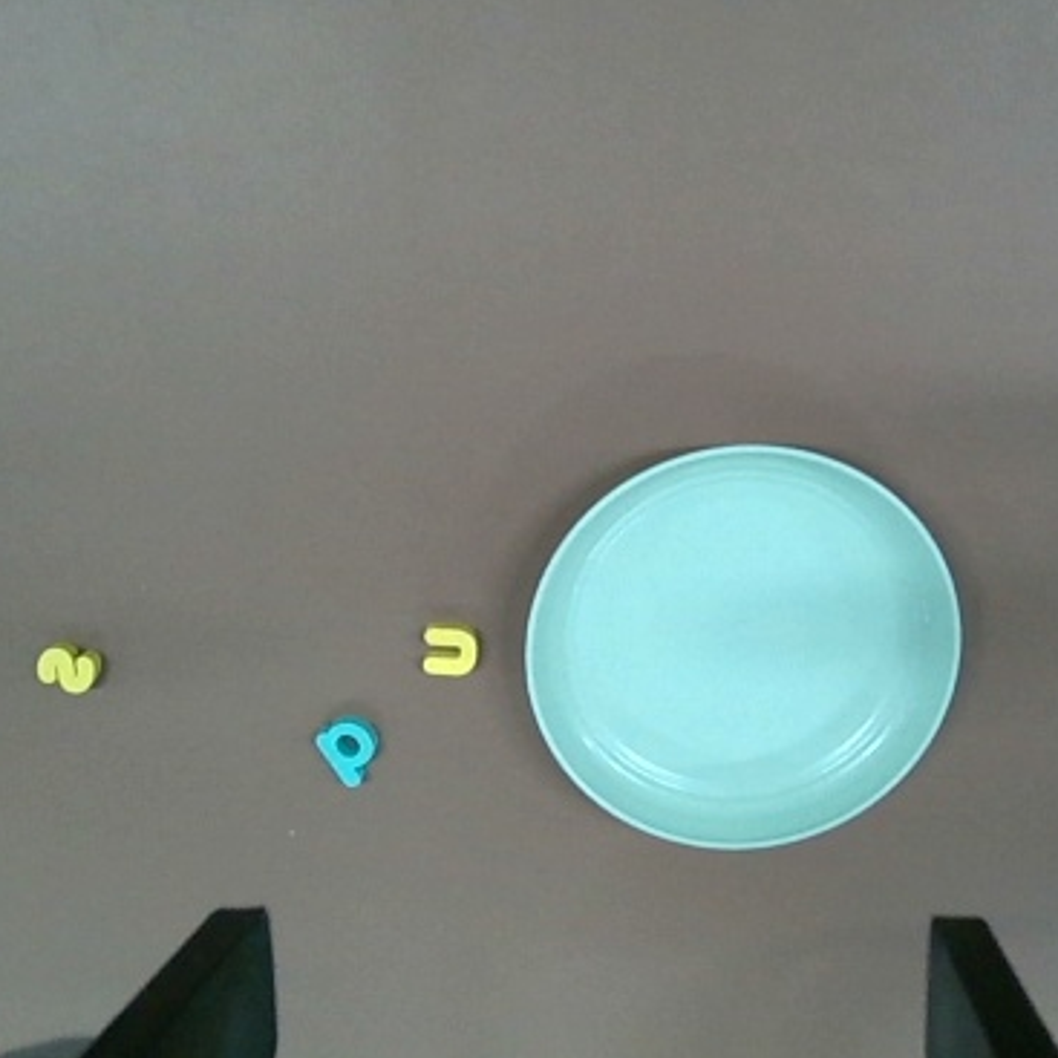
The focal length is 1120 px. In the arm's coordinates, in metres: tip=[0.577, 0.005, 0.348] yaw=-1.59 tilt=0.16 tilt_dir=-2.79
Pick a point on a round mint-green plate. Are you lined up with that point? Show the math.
Round mint-green plate: pixel (745, 624)
Going straight down, the gripper lands at: (605, 462)
Offset right in the image ≈ 0.064 m
Offset up in the image ≈ -0.079 m
Image right, in the arm's axes = (cos(yaw), sin(yaw)) = (cos(-1.59), sin(-1.59)) = (-0.019, -1.000)
Image up, in the arm's axes = (-sin(yaw), cos(yaw)) = (1.000, -0.019)
Move = offset right * image right + offset up * image up = 0.064 * (-0.019, -1.000) + (-0.079) * (1.000, -0.019) = (-0.080, -0.062) m
New position = tip + move = (0.577, 0.005) + (-0.080, -0.062) = (0.497, -0.057) m
Distance to move = sqrt((-0.080)^2 + (-0.062)^2) = 0.101 m
Lined up (within 0.02 m)? 0.101 >= 0.02, so no
